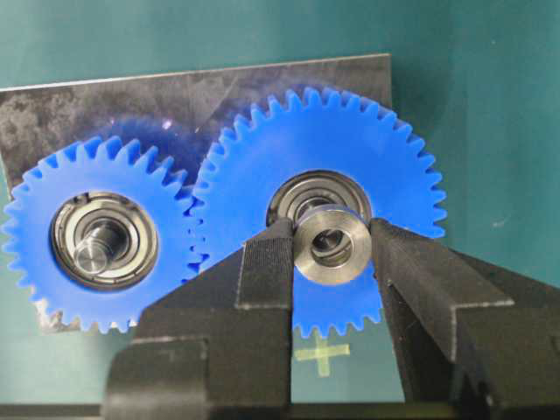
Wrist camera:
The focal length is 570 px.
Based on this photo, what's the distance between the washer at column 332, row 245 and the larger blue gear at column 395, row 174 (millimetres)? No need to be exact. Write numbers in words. thirty-seven millimetres
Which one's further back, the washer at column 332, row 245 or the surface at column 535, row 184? the surface at column 535, row 184
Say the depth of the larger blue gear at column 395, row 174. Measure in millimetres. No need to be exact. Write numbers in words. one hundred eighty-seven millimetres
